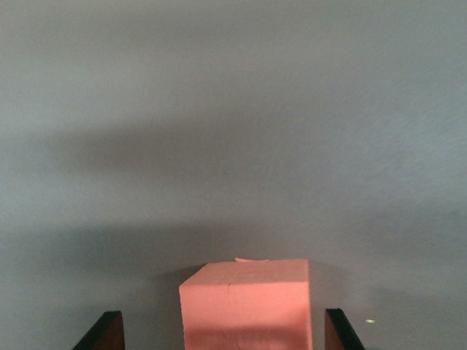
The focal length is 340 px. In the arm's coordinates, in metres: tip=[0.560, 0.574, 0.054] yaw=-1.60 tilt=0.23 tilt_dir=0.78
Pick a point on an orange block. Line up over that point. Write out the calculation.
Orange block: at (246, 330)
Going straight down, the gripper lands at: (224, 315)
Offset right in the picture ≈ 0.012 m
Offset up in the picture ≈ -0.005 m
Picture right, in the arm's axes = (cos(yaw), sin(yaw)) = (cos(-1.60), sin(-1.60)) = (-0.029, -1.000)
Picture up, in the arm's axes = (-sin(yaw), cos(yaw)) = (1.000, -0.029)
Move = offset right · picture right + offset up · picture up = 0.012 · (-0.029, -1.000) + (-0.005) · (1.000, -0.029) = (-0.005, -0.012) m
Goal = tip + move = (0.560, 0.574) + (-0.005, -0.012) = (0.555, 0.562) m
Distance to move = √((-0.005)² + (-0.012)²) = 0.013 m
Lined up to begin with (within 0.02 m)? 0.013 < 0.02, so yes
